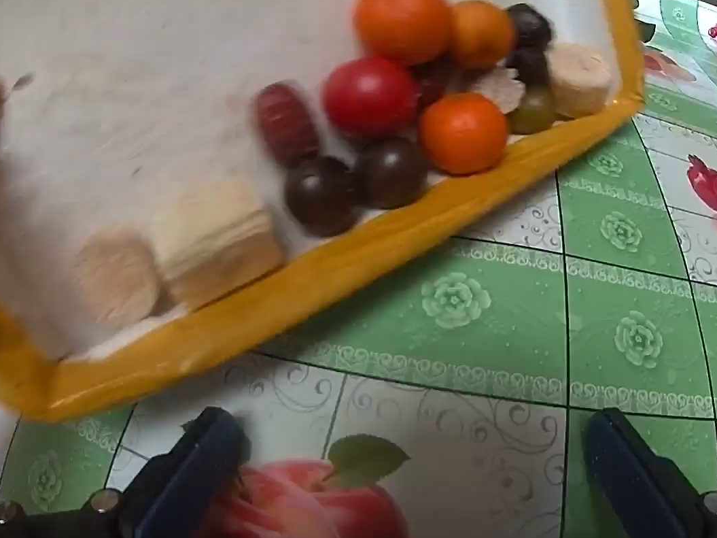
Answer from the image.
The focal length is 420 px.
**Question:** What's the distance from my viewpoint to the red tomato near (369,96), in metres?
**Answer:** Maybe 0.122 m.

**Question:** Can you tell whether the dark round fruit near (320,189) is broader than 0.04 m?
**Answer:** No

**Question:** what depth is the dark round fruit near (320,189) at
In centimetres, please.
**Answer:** Estimated at 12.5 cm.

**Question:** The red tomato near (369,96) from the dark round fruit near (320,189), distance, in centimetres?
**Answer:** Looks like 3.4 cm.

